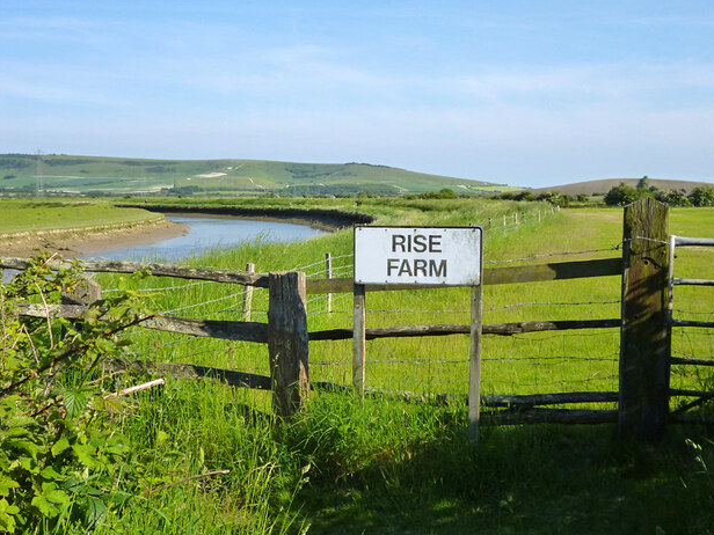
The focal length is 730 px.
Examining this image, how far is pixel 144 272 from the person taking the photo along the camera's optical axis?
159 inches

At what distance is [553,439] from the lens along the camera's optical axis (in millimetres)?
6127

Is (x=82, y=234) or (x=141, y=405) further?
(x=82, y=234)

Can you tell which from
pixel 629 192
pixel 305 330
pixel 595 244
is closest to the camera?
pixel 305 330

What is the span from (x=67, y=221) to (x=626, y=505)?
60.9 metres

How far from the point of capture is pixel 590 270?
19.9 ft

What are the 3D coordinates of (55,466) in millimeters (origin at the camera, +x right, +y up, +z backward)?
(-1334, -878, -3238)

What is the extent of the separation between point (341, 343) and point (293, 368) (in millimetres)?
4899

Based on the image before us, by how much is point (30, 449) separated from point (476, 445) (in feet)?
12.4

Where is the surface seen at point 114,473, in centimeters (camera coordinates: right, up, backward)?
(-128, -108, -386)

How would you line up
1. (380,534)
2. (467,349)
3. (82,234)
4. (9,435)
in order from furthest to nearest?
(82,234) → (467,349) → (380,534) → (9,435)

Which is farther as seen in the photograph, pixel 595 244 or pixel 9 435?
pixel 595 244

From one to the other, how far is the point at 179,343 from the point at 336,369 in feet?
6.56

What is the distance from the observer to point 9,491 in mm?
3115

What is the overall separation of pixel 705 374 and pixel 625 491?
4.27 metres

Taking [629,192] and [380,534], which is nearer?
[380,534]

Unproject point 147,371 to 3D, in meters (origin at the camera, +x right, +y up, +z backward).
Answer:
(-1.75, -0.87, -6.12)

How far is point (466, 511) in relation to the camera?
5.38m

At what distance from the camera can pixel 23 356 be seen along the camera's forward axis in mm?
4334

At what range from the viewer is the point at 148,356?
7259 mm

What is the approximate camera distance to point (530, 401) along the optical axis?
6.29 m

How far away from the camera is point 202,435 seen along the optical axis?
582cm

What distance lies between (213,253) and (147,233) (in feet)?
148
